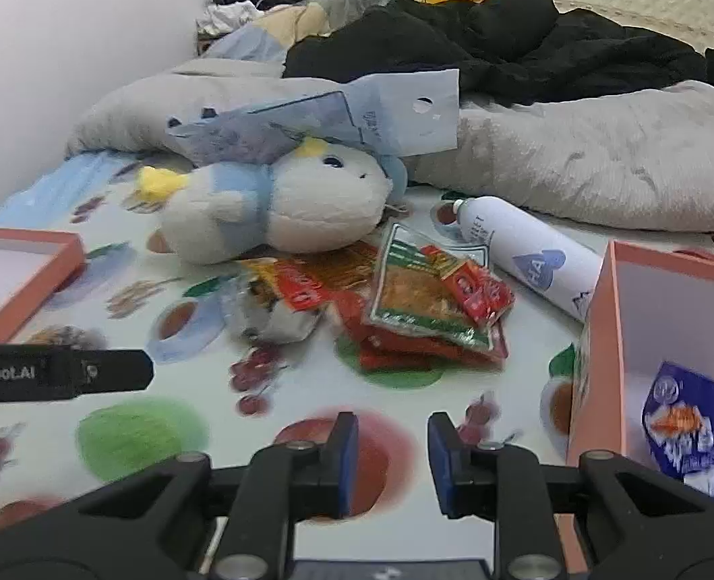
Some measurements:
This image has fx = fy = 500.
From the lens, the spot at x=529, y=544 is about 5.9 centimetres away.
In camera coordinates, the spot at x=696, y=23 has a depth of 129.9 centimetres.
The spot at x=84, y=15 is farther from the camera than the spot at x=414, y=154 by 61.0 centimetres.
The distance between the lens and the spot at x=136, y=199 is 63.9 centimetres.
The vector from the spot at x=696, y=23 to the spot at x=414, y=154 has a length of 159.5 centimetres.
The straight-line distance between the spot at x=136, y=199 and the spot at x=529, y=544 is 68.6 centimetres.
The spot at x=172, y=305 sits 45.4 centimetres from the camera.
